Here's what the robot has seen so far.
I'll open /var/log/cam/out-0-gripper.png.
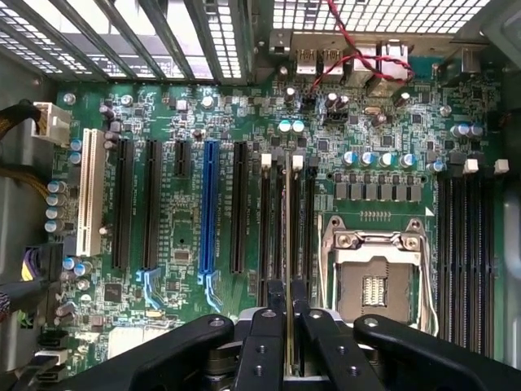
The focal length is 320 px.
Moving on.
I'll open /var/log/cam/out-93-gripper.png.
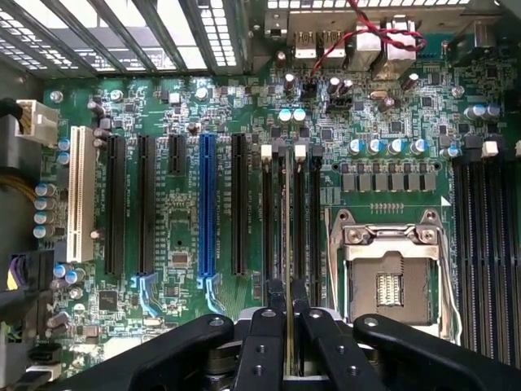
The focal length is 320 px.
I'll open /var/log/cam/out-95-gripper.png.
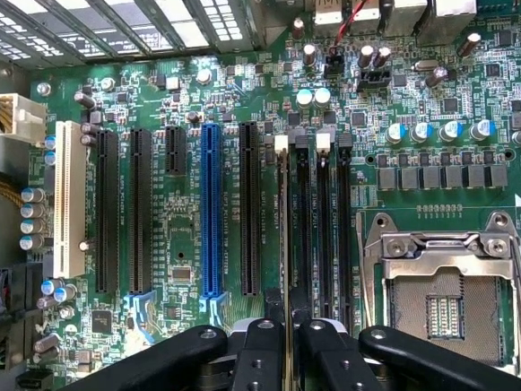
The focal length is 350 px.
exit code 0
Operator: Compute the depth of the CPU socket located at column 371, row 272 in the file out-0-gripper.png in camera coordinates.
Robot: 8.7 in
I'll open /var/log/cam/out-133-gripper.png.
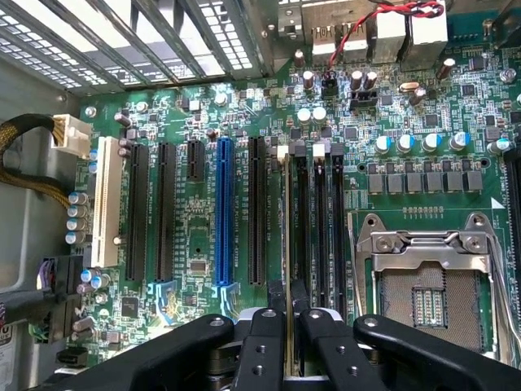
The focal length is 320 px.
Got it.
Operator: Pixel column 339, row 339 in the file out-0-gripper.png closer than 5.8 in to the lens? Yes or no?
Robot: yes
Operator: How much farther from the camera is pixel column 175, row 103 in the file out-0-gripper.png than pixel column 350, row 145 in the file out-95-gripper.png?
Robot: 2.5 in
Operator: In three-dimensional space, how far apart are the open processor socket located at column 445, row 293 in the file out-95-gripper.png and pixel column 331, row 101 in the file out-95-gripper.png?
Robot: 4.4 in
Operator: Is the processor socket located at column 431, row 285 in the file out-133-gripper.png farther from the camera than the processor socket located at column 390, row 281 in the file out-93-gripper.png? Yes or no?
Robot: no
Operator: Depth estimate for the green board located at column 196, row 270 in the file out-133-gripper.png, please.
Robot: 8.0 in
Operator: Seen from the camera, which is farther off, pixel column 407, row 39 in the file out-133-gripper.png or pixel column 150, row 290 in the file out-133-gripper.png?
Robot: pixel column 150, row 290 in the file out-133-gripper.png
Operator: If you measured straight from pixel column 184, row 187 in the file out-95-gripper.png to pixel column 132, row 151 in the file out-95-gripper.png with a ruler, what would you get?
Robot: 1.3 in
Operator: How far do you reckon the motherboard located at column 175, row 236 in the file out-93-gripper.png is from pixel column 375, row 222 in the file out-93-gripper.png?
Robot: 5.1 in
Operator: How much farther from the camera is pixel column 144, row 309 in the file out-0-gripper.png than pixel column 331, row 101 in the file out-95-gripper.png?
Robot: 1.4 in
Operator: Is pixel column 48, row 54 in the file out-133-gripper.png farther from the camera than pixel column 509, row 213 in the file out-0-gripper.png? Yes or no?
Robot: no
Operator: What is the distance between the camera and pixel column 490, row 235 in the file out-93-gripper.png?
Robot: 7.9 in
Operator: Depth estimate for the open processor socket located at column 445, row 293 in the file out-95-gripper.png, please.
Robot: 6.8 in
